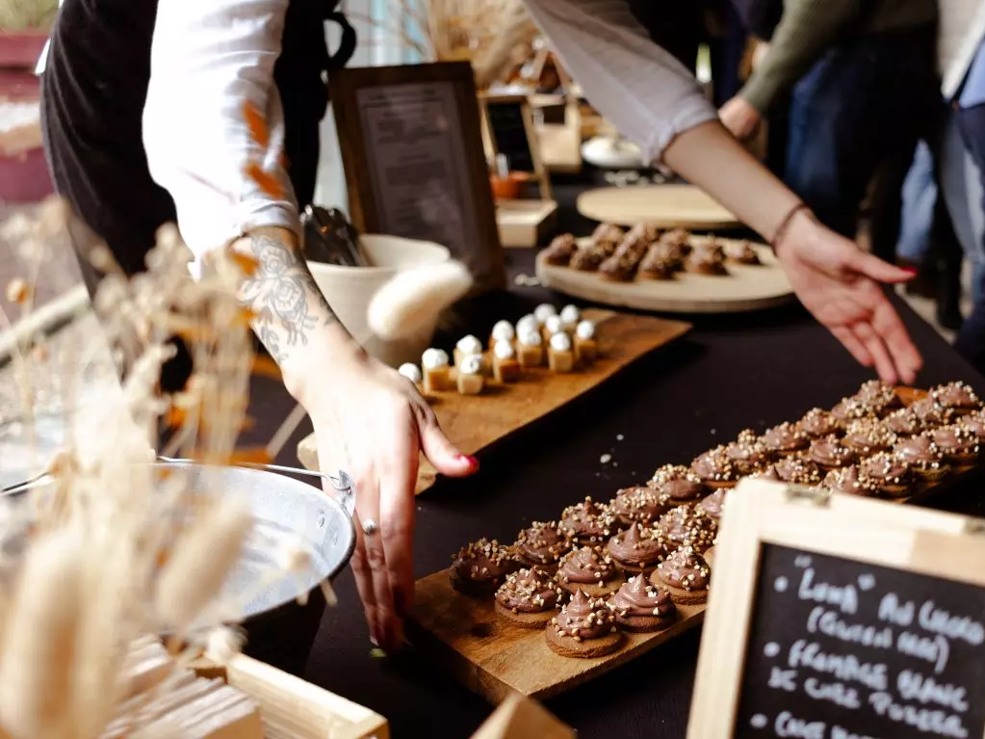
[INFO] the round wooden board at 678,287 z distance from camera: 2.05 meters.
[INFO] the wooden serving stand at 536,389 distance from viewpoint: 1.69 meters.
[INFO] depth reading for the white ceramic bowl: 1.64 meters.
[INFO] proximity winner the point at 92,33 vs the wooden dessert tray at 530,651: The wooden dessert tray at 530,651.
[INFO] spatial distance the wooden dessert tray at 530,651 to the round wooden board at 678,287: 0.89 meters.
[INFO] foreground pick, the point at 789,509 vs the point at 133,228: The point at 789,509.
